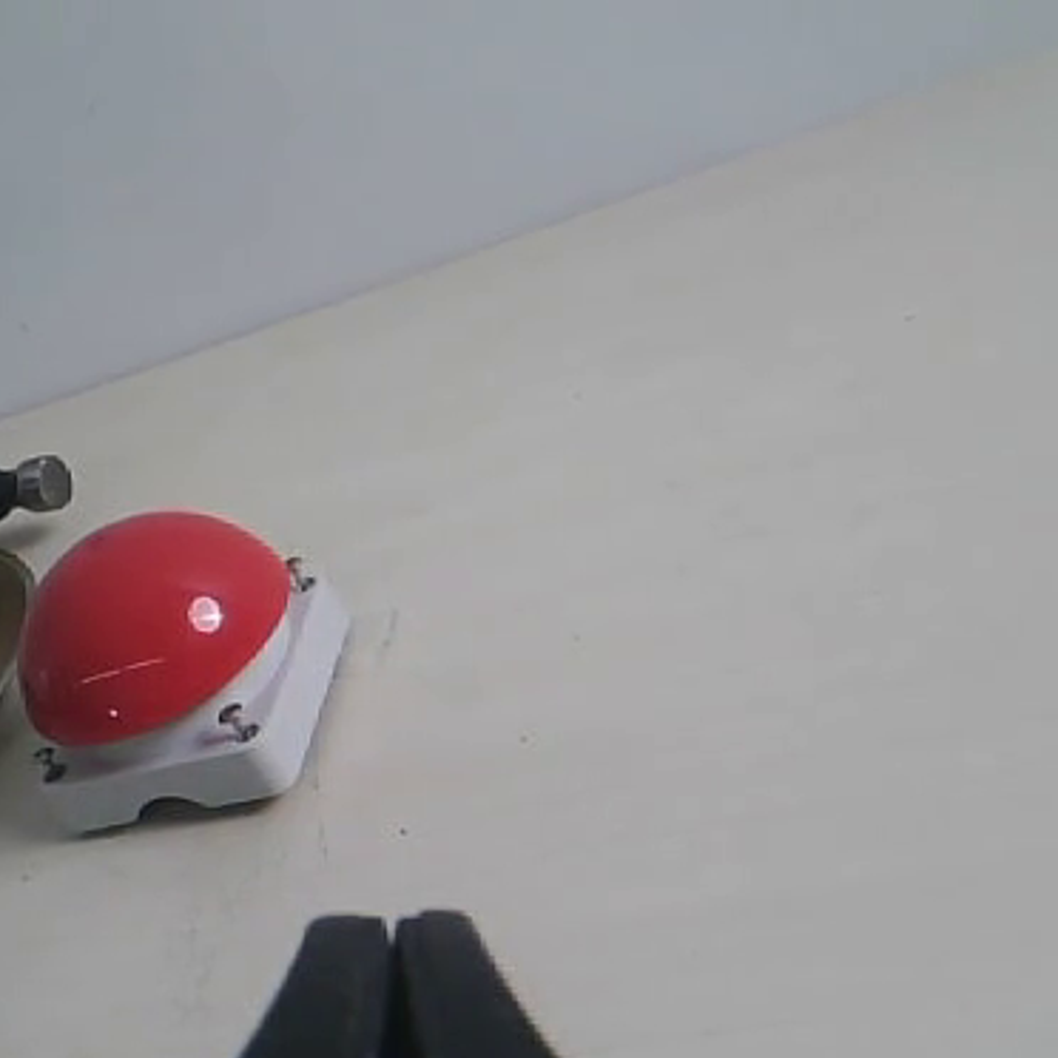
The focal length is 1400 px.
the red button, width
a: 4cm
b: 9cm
b
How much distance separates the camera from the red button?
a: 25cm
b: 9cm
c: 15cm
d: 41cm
d
